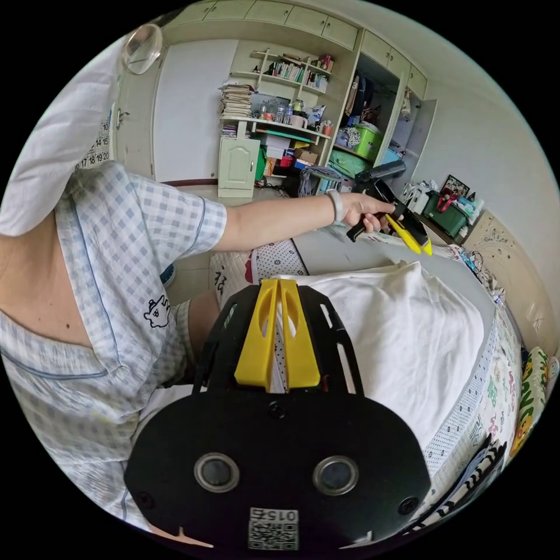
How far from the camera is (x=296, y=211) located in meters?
0.278

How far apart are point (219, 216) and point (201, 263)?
0.904 meters

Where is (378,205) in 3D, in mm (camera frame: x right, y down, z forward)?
(184, -150, 258)

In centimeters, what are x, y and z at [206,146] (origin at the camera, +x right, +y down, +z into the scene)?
(-103.4, -193.2, 166.5)

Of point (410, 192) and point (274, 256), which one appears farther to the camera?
point (410, 192)

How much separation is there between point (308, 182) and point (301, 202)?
5.615ft

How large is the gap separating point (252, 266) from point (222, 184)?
6.209 ft

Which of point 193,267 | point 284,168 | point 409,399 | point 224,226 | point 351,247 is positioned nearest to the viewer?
point 409,399

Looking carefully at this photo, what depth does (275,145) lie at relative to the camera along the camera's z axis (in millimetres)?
1651

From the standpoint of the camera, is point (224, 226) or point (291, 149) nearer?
point (224, 226)

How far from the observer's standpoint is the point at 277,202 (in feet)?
0.917

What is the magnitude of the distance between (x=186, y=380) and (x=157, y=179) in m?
2.801

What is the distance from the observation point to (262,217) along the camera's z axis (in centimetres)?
27.3

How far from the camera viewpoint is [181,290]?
0.888 m

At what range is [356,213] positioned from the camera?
28.7cm

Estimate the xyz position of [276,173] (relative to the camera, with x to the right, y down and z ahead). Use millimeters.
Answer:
(-55, -1562, 2000)

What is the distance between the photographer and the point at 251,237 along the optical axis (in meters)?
0.282

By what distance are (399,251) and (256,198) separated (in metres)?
1.922

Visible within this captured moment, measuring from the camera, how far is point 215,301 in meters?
0.451

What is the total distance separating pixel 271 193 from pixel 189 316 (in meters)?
2.164

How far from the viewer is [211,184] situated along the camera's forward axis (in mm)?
2090

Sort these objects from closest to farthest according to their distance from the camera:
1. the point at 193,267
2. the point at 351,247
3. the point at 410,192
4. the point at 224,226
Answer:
1. the point at 224,226
2. the point at 351,247
3. the point at 193,267
4. the point at 410,192

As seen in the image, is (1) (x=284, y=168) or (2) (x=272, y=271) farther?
(1) (x=284, y=168)
